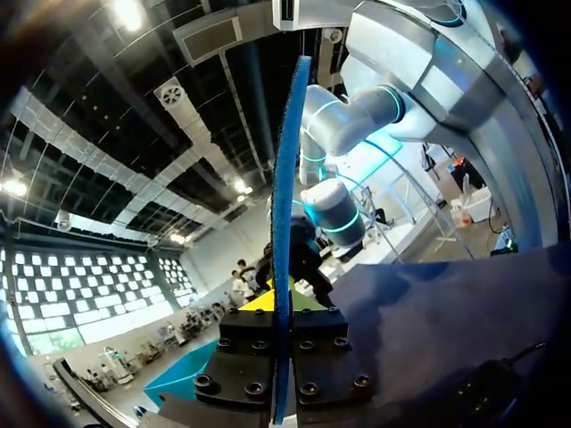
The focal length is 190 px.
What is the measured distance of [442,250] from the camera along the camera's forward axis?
1519 mm

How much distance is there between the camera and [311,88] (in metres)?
0.38

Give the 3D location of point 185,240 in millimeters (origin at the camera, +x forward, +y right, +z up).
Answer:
(7948, -4624, -1020)

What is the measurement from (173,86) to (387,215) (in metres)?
5.81

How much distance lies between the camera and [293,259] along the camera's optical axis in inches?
11.32

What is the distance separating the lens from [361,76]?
43.2cm

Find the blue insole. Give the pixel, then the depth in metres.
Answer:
(286, 223), 0.077 metres

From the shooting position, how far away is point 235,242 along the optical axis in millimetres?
7943

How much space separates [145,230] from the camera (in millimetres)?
6322

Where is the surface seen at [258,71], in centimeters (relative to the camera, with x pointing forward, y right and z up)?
(379.0, -66.8, 382.1)

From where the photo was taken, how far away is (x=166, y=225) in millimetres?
7103

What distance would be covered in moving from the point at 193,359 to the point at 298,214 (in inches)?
31.80

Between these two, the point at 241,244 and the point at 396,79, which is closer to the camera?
the point at 396,79

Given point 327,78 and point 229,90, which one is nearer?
point 229,90

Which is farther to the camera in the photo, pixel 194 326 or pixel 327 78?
pixel 194 326

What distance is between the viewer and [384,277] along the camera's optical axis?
0.57 metres

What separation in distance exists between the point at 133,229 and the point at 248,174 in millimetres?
5457

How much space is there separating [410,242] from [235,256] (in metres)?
6.86
